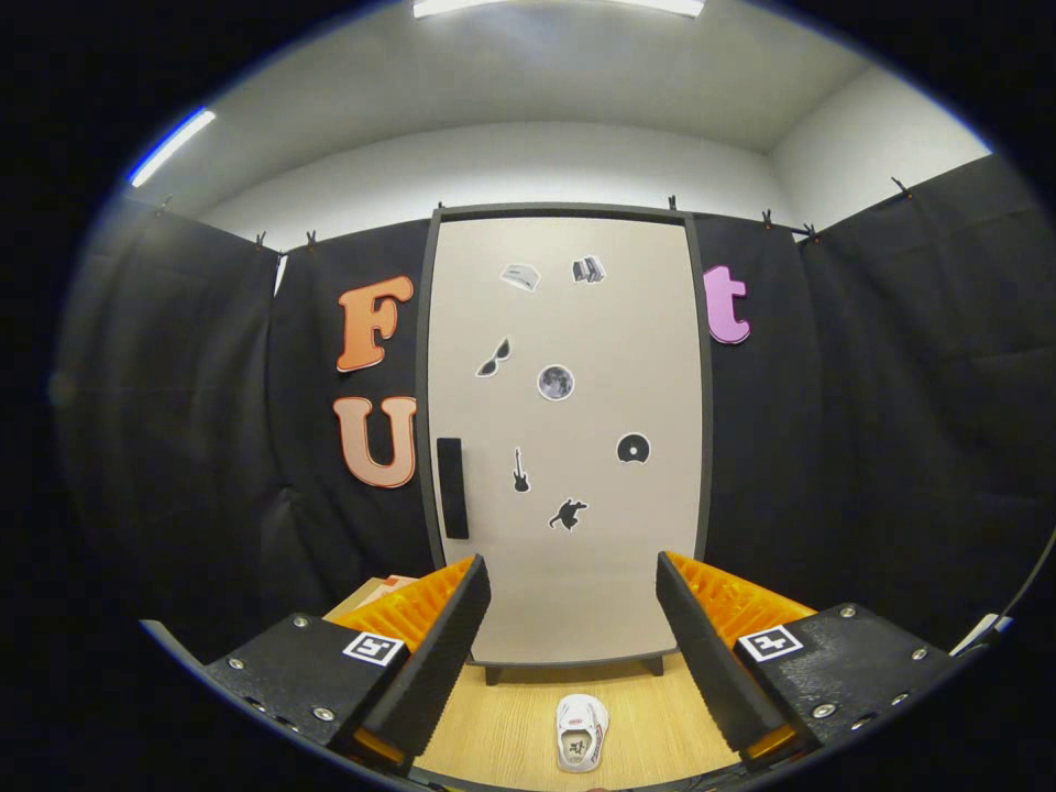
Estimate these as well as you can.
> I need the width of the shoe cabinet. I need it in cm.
34.2 centimeters
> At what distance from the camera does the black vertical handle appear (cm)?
39.3 centimeters
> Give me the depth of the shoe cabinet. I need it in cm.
41.7 centimeters
